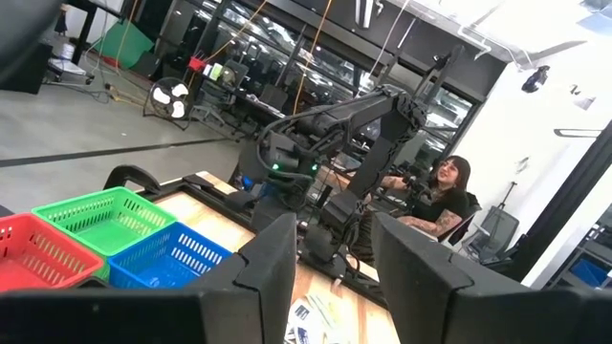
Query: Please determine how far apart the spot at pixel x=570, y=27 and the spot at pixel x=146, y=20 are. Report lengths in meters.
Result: 5.04
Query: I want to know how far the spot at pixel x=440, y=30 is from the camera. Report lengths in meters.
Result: 3.66
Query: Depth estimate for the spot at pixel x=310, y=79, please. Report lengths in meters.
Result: 3.95
